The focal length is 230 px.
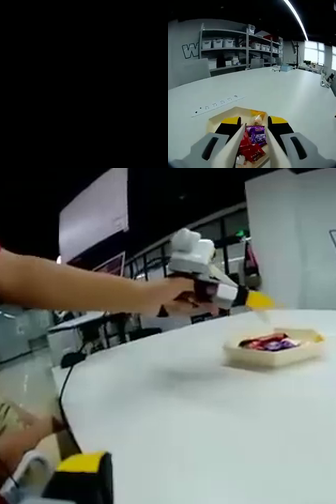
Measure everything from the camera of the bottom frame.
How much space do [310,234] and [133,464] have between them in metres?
2.835

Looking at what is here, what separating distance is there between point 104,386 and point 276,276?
2.552 m

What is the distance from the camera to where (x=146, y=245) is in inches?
193.43

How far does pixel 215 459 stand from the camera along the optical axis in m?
0.166

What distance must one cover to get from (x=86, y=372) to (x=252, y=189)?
117.01 inches

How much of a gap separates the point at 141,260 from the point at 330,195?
4235 millimetres

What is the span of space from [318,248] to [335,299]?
1.555m

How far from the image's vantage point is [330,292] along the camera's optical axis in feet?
3.318

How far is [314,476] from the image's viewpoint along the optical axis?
11.1 centimetres

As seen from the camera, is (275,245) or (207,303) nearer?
(207,303)

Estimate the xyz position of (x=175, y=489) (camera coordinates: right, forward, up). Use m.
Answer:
(-0.002, 0.141, -0.113)

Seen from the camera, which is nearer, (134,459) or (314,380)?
(134,459)

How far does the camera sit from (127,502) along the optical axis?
0.442 ft

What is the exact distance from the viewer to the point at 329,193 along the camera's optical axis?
5.751 feet

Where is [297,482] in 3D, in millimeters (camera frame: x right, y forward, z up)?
(84, 113, -104)

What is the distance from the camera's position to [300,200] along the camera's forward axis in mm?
2022

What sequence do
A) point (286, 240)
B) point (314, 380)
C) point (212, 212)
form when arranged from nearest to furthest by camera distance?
point (314, 380) → point (286, 240) → point (212, 212)

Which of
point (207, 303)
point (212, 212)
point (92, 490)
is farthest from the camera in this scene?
point (212, 212)

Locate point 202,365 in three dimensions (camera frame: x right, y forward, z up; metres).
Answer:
(0.067, 0.428, -0.057)

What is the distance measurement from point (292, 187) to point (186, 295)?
272.4 cm

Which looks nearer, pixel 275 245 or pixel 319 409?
pixel 319 409

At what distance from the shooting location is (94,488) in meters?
0.076

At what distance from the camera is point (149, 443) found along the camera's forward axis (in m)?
0.209
